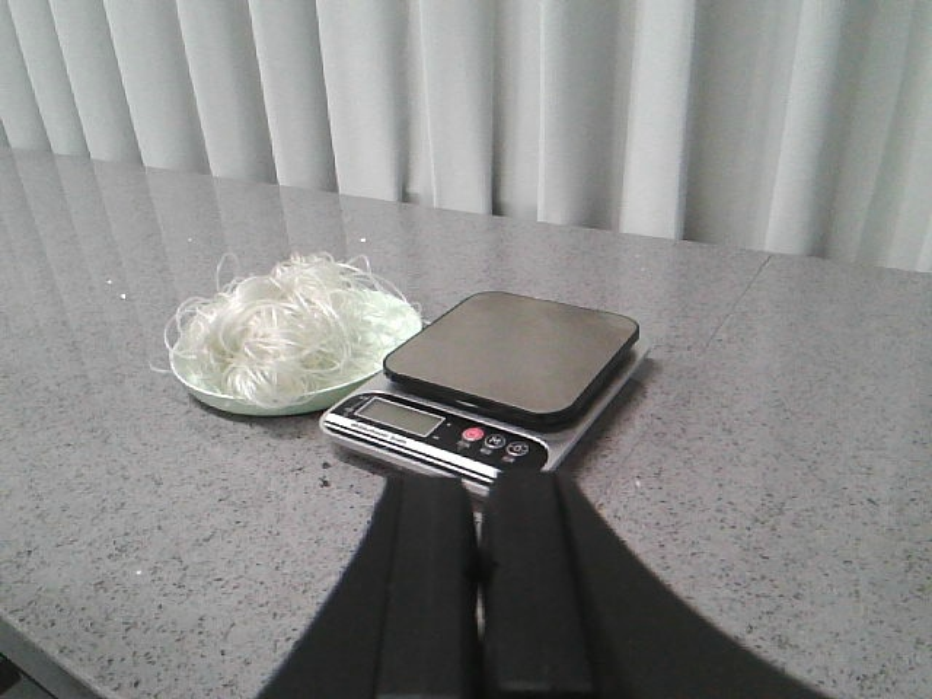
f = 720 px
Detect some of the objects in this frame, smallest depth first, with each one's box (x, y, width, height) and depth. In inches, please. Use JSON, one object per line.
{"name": "digital kitchen scale", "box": [320, 291, 327, 206], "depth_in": 17.4}
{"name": "pale green plate", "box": [169, 309, 253, 107], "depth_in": 18.6}
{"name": "white noodle pile", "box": [166, 253, 255, 156], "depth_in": 19.0}

